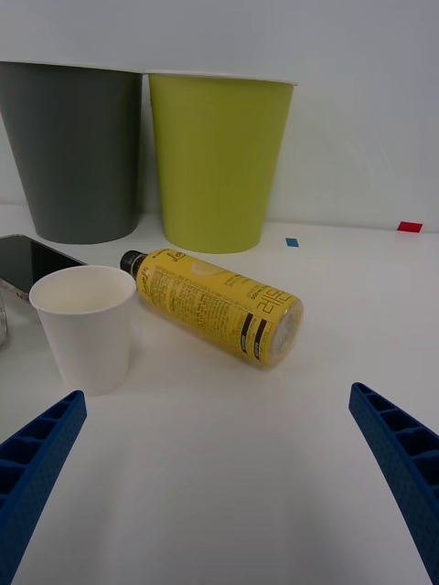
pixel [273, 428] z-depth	262mm
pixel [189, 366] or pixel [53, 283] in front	pixel [53, 283]
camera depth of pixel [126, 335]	272mm
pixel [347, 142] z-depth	612mm
